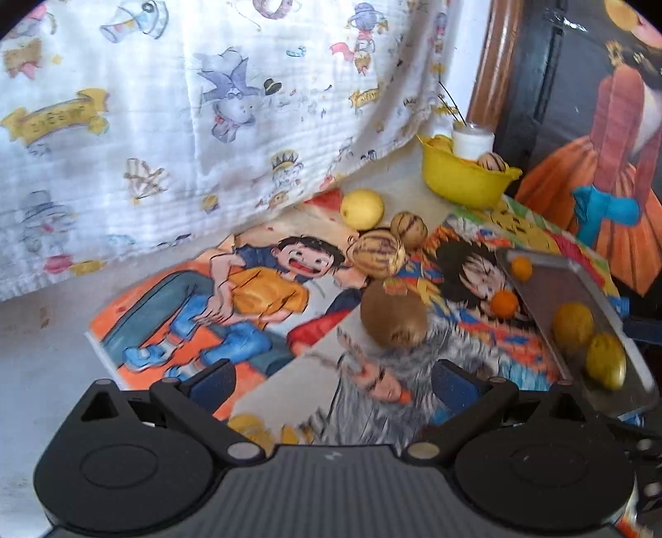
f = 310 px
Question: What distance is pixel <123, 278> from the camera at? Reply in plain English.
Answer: The distance between the lens and pixel <123, 278> is 0.231 metres.

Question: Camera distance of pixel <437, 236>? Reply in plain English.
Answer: The camera is separated from pixel <437, 236> by 0.428 metres.

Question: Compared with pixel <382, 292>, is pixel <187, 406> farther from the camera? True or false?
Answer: False.

